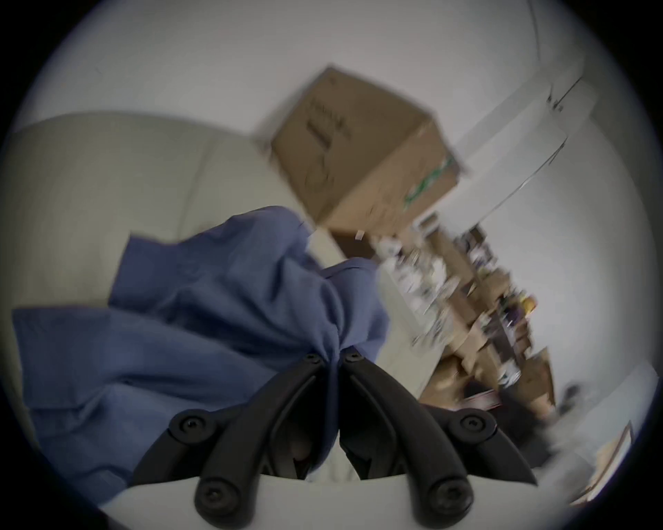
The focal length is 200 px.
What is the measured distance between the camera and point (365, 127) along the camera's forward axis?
1.505 feet

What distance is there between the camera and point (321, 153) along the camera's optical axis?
56.3 centimetres

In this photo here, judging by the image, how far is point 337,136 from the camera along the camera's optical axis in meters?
0.523

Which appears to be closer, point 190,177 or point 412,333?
point 190,177

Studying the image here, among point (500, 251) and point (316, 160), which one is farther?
point (500, 251)

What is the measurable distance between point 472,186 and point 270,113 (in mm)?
2422

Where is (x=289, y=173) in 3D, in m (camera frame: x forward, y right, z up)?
(0.657, -0.156, 0.338)

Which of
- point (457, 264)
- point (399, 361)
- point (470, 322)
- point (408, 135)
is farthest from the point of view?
point (457, 264)

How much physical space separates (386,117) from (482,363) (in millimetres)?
1440

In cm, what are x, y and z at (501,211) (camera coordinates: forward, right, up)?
(182.4, 217.2, 69.9)

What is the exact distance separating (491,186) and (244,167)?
270.2 cm

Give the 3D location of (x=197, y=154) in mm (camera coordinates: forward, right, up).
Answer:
(389, -360, 298)

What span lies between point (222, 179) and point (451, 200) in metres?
2.520

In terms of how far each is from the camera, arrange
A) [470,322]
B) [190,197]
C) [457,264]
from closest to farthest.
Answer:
[190,197] < [470,322] < [457,264]

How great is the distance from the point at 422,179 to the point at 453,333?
24.62 inches

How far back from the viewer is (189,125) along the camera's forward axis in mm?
423

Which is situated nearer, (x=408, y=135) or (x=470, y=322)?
(x=408, y=135)

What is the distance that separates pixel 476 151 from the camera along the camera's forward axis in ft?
4.728

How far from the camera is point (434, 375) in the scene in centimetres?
90.1

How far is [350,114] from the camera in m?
0.487

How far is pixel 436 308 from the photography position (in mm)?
666

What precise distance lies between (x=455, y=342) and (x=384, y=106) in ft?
3.675

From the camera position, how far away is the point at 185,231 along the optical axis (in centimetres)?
27.7
